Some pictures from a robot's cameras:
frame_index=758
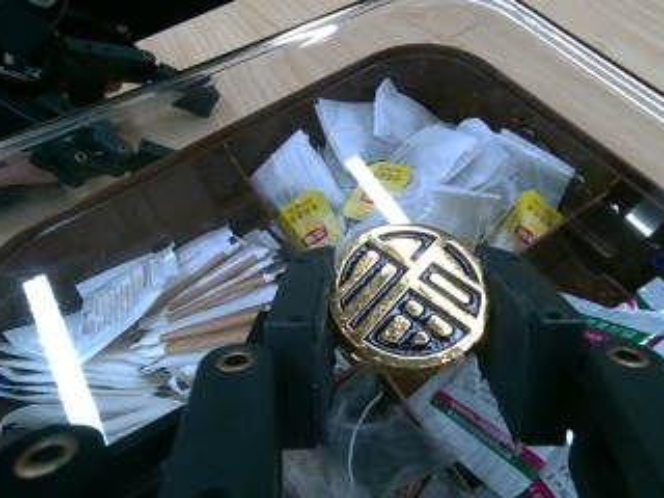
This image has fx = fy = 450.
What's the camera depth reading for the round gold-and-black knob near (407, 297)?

About 9.0 centimetres.

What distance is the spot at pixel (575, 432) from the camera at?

I'd say 7.0 centimetres.

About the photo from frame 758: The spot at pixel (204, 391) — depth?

I'd say 6.2 centimetres.

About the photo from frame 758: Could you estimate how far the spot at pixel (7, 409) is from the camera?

About 16.8 centimetres.

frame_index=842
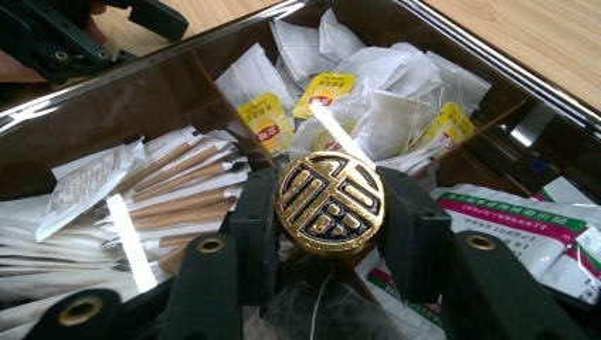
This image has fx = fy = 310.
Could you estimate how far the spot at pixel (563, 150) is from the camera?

About 14.7 centimetres.

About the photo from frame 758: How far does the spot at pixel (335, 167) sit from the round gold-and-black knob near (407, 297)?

About 14.9 centimetres.

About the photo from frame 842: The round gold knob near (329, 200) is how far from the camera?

Maybe 9.0 centimetres.

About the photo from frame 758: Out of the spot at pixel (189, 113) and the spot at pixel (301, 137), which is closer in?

The spot at pixel (301, 137) is nearer.

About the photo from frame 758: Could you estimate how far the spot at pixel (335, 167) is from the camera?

23.0 centimetres.

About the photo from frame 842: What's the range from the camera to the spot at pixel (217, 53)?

17.5 centimetres, roughly.

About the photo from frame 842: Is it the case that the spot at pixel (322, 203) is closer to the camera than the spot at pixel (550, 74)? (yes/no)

Yes

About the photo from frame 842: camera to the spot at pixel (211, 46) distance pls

The depth is 17.1 centimetres.

